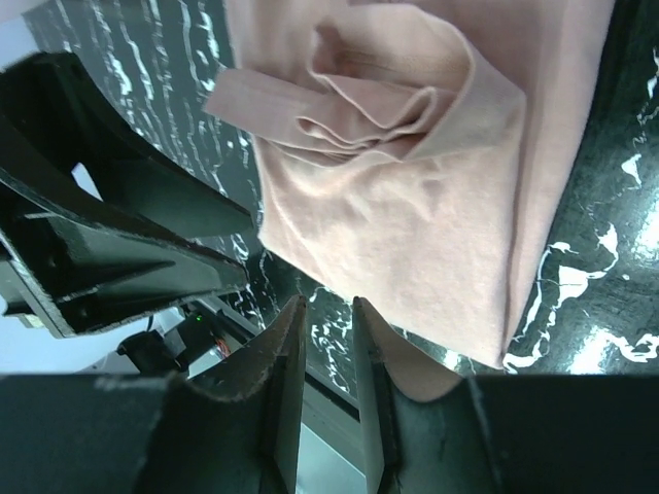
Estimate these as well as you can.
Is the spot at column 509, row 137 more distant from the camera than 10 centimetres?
yes
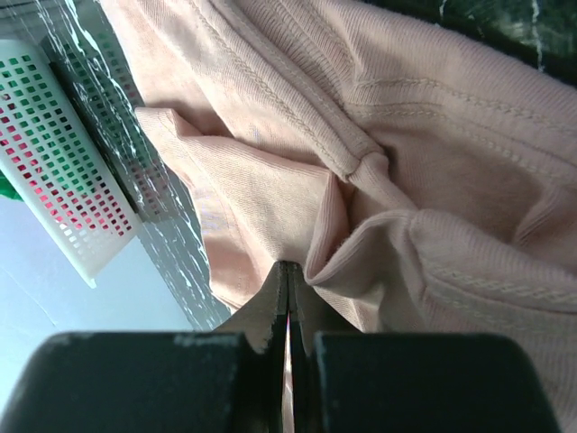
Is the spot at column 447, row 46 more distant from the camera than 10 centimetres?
no
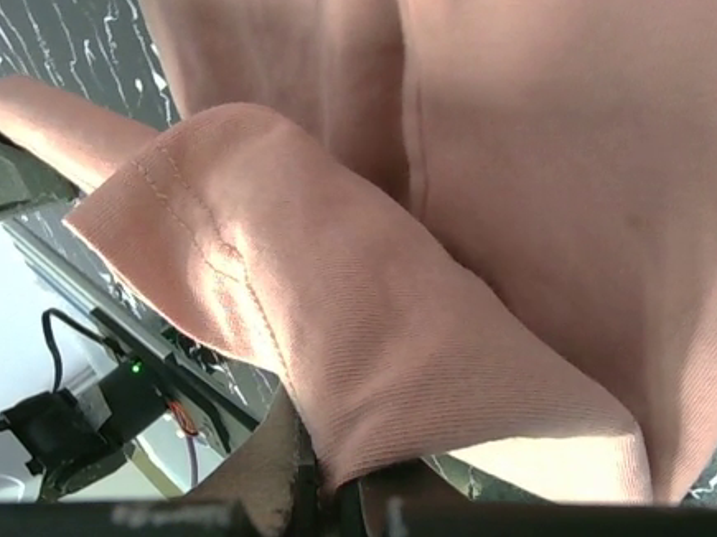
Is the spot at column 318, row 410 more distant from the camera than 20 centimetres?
no
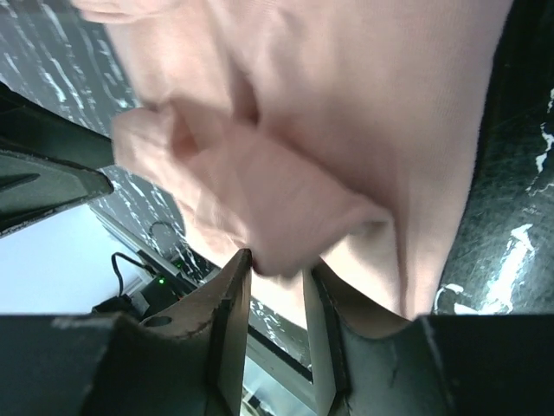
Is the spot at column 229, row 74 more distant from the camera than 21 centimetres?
no
